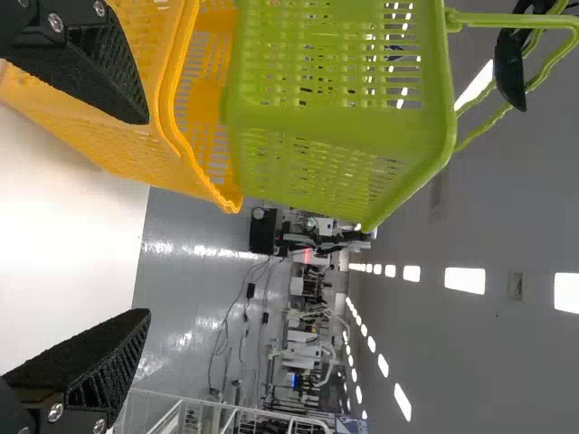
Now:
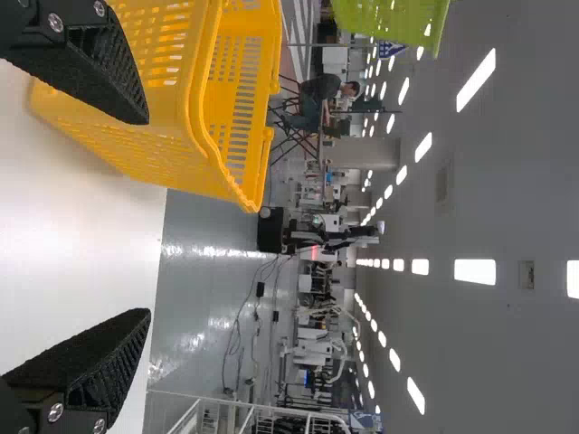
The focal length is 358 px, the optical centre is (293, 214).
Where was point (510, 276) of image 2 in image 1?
[499, 286]
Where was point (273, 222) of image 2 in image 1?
[266, 224]
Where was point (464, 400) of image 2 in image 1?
[450, 409]
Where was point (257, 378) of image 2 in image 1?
[244, 379]
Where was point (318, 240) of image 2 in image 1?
[311, 244]
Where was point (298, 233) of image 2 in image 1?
[291, 236]
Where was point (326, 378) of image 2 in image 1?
[314, 381]
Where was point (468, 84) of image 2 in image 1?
[465, 94]
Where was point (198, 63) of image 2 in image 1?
[172, 60]
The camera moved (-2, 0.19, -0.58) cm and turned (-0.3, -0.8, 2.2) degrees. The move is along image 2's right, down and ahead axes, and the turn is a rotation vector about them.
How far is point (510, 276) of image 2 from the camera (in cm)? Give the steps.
Same point in image 1: (499, 286)
Lens distortion: small
Corrected for the turn = (499, 286) rotated by (0.3, 0.8, -2.2) degrees = (508, 277)
Parallax in x = 508 - 510 = -2 px, too small to triangulate
Depth: about 338.9 cm
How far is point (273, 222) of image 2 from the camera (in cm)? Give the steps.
Same point in image 1: (266, 224)
Lens distortion: small
Corrected for the turn = (266, 224) rotated by (0.3, 0.8, -2.2) degrees = (271, 223)
Parallax in x = 271 - 273 = -2 px, too small to triangulate
Depth: about 449.9 cm
